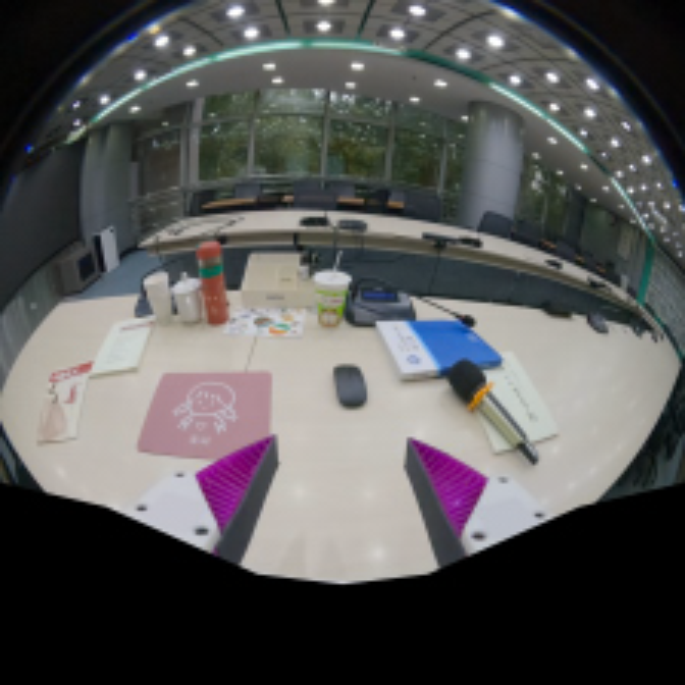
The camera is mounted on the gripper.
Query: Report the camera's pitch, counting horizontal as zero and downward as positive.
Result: 36 deg
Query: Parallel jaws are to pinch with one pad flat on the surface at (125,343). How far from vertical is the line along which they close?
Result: 0 deg
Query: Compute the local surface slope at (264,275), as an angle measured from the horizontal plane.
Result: 30 deg
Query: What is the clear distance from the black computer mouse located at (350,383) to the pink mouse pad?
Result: 5.0 in
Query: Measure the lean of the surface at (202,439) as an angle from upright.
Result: 90 deg
